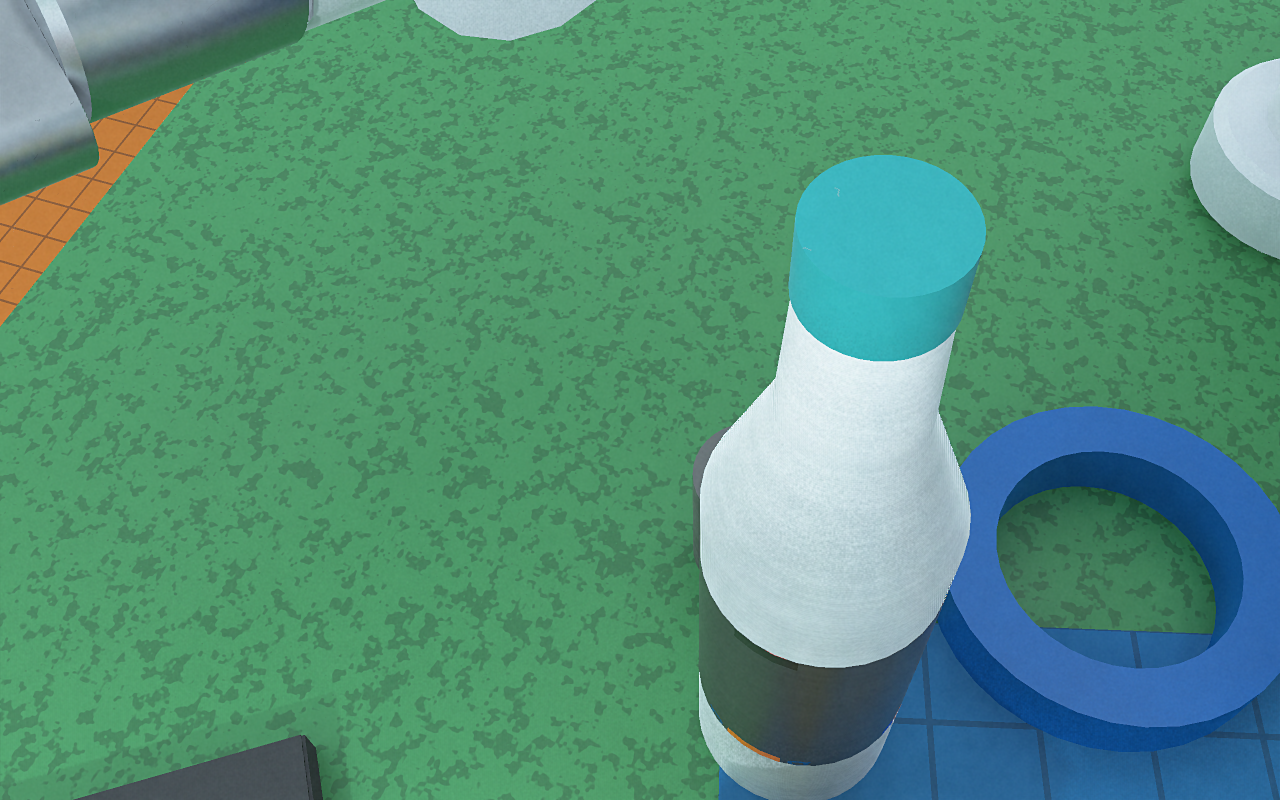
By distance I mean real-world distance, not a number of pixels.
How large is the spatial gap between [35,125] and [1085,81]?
0.44 meters

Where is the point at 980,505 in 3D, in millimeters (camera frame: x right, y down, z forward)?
(111, 35, 396)

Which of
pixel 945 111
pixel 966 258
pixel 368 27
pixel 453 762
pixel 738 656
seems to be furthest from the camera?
pixel 368 27

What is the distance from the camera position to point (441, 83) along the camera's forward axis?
0.55m

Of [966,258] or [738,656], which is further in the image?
[738,656]

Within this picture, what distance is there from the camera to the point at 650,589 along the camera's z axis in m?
0.41

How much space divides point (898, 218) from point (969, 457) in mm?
229

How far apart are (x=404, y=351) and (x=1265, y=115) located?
34.9 centimetres

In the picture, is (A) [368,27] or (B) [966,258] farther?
(A) [368,27]

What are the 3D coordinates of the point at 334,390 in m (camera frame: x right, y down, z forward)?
(-0.116, -0.004, 0.461)

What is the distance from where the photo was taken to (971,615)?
1.230 ft

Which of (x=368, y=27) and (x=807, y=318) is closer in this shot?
(x=807, y=318)

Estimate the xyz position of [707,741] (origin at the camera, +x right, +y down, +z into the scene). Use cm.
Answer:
(2.1, 10.6, 37.6)

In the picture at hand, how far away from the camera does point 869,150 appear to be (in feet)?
1.70

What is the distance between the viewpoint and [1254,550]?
38.3 cm

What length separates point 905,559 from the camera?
0.24 metres

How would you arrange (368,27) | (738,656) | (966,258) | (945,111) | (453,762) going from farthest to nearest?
(368,27) → (945,111) → (453,762) → (738,656) → (966,258)

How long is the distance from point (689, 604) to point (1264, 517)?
7.40 inches

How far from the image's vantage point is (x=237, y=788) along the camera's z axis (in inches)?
14.37

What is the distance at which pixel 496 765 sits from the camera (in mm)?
380

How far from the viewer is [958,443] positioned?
0.44 m

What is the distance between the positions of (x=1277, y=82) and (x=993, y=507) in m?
0.23

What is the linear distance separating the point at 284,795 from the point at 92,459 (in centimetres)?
16.1
